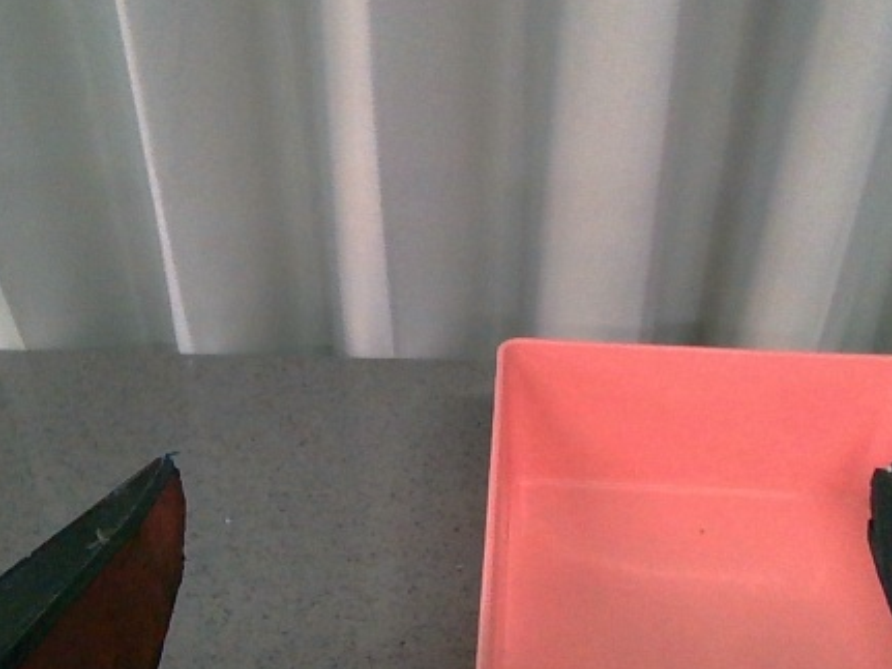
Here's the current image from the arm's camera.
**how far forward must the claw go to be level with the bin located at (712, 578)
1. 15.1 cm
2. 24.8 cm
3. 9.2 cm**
2. 24.8 cm

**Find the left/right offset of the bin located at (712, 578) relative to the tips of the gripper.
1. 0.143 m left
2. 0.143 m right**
2. 0.143 m right

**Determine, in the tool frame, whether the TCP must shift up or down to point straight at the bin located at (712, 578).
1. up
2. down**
2. down

